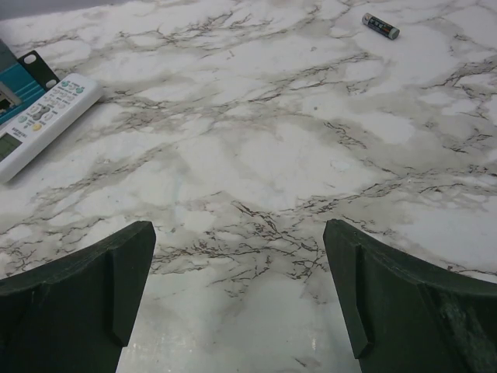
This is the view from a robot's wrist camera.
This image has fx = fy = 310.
(1) How far away is the slim white plastic remote control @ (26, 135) from the hand's fingertips? (Unit: cm)
Solution: approx. 24.6 cm
(2) side-to-side offset of the battery @ (387, 30) from fingertips
(Unit: cm)
Solution: right: 14.4 cm
(3) How far does the hand have to reach forward to get level with the battery @ (387, 30)? (Unit: cm)
Solution: approx. 23.1 cm
